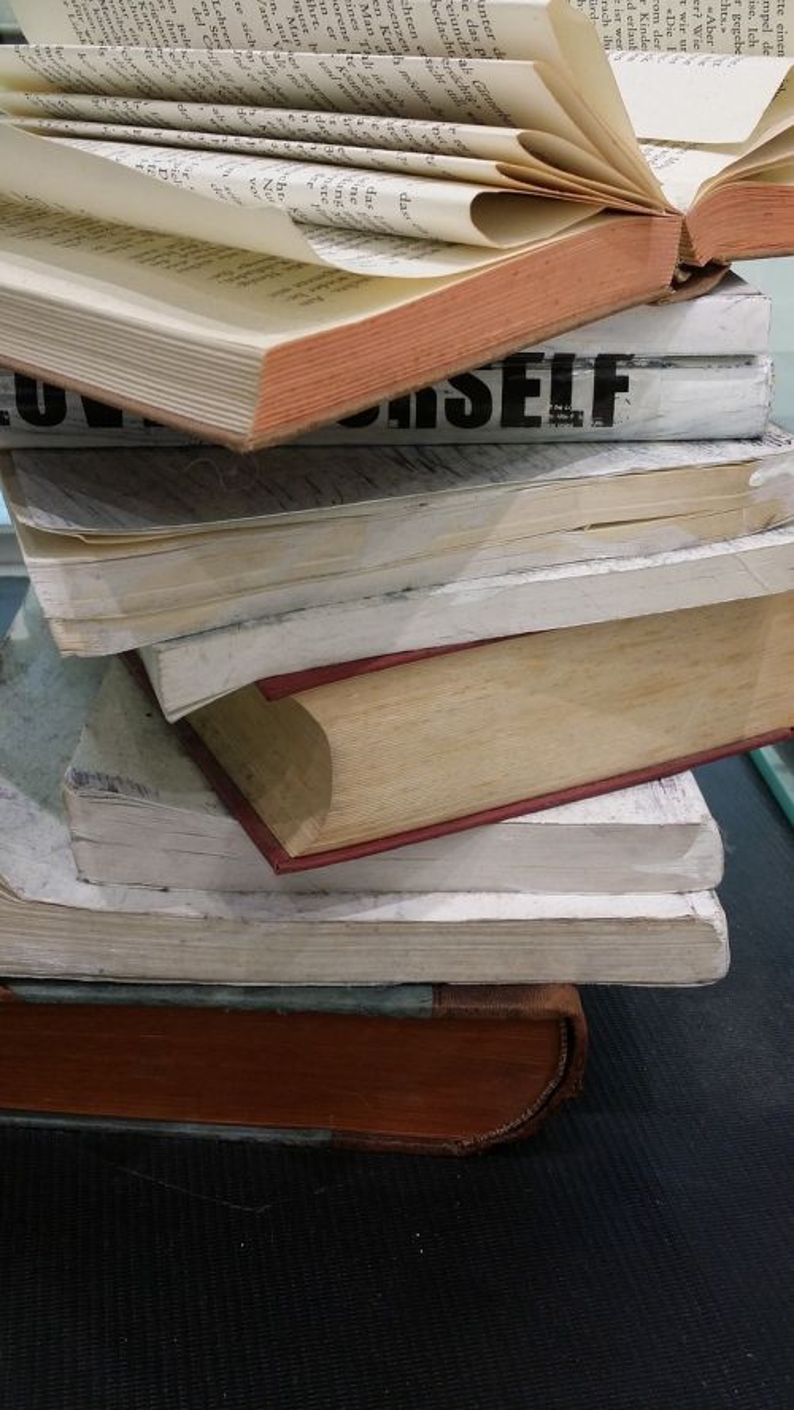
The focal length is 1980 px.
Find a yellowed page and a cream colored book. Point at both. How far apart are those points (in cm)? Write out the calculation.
Yellowed page: pixel (359, 156), depth: about 35.2 cm
Cream colored book: pixel (211, 848), depth: about 41.4 cm
Gap across the image: about 13.2 cm
Depth gap = 41.4 - 35.2 = 6.2 cm
Distance = sqrt(gap across the image^2 + depth gap^2) = sqrt(13.2^2 + 6.2^2) = 14.6 cm
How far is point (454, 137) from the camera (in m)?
0.340
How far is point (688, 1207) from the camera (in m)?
0.443
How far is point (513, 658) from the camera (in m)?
0.402
